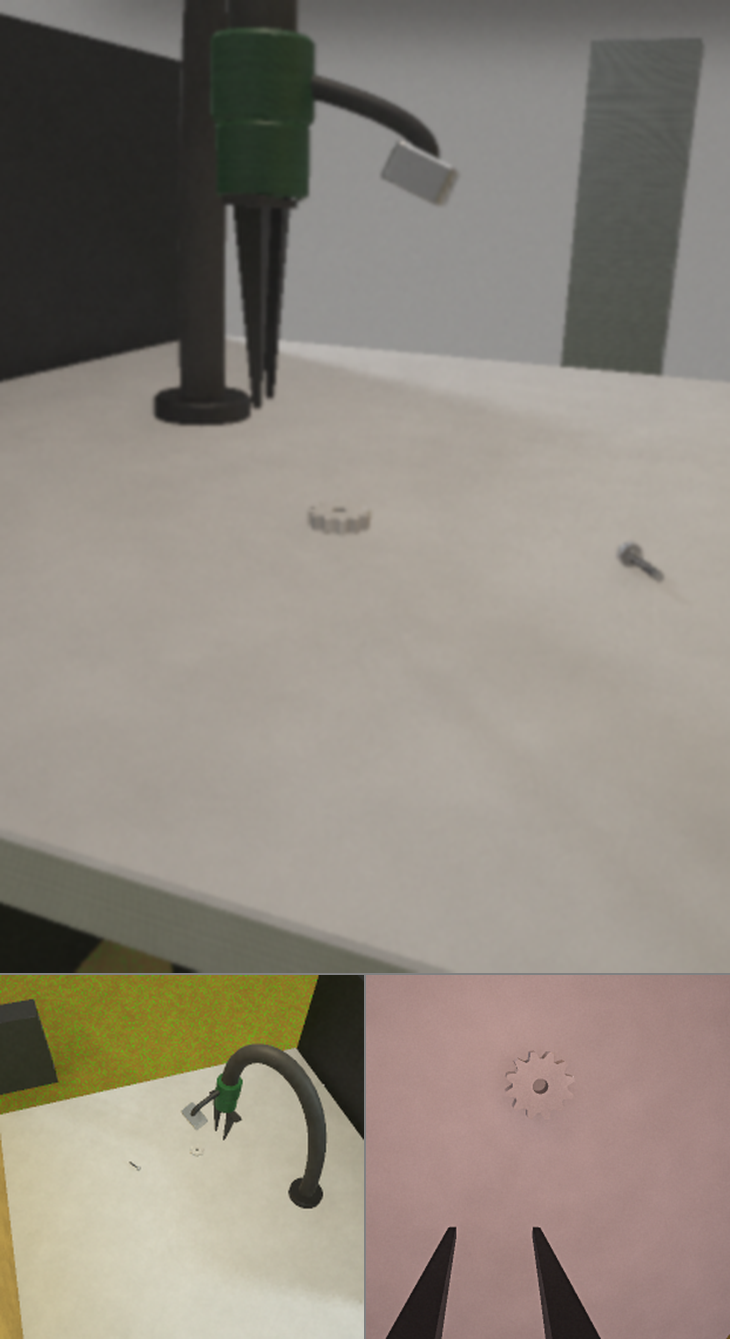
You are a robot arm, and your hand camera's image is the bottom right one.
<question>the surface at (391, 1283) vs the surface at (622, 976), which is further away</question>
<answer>The surface at (391, 1283)</answer>
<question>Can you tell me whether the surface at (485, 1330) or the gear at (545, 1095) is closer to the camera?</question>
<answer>The gear at (545, 1095)</answer>
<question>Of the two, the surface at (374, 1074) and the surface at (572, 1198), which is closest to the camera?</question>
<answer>The surface at (374, 1074)</answer>
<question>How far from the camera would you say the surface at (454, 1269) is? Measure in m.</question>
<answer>0.243m</answer>
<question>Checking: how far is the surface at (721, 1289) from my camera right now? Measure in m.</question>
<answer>0.309m</answer>
